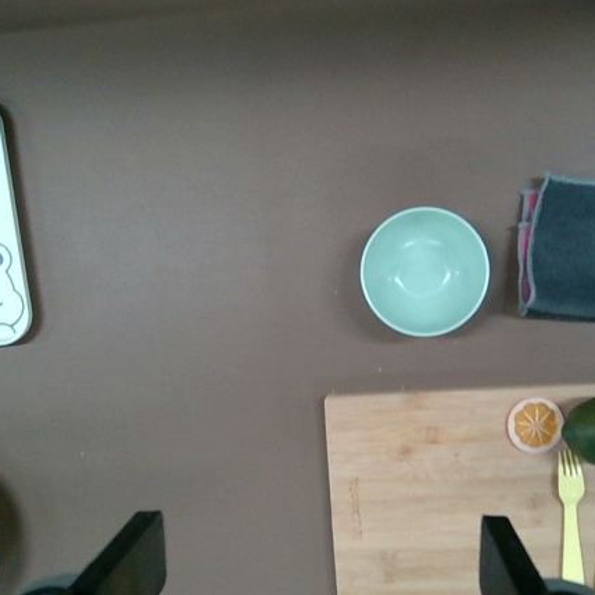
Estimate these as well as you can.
Input: right shift needed to reach the orange slice at (536, 419)?
Output: yep
Input: Is the cutting board at (422, 462) less than 20 centimetres from where the fingers end?
Output: nope
